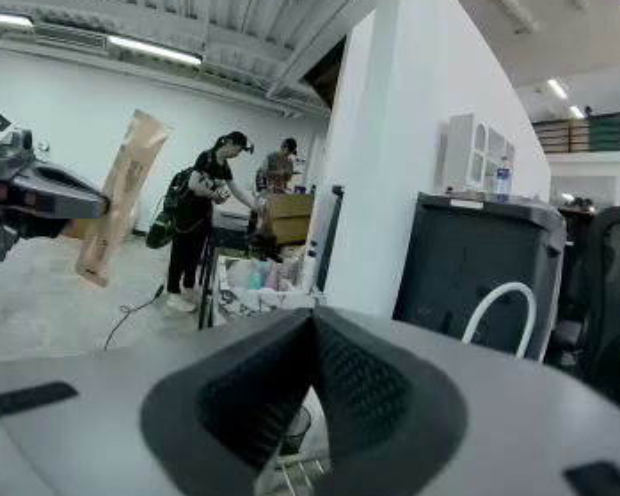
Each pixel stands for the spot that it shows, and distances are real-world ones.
(1) I want to know how far the point at x=464, y=54 is from the point at x=270, y=127.
Solution: 308 centimeters.
(2) Now find how far the point at x=114, y=313 is from the point at x=482, y=91.
Solution: 412 centimeters.
(3) The point at x=270, y=127 is further than the point at x=382, y=288 by how much?
Solution: 296 centimeters.
(4) how far away is the point at x=114, y=313 from the camera in this shot
Solution: 200 centimeters.
(5) Guess how far the point at x=464, y=54 is from the lens.
Solution: 204 centimeters.
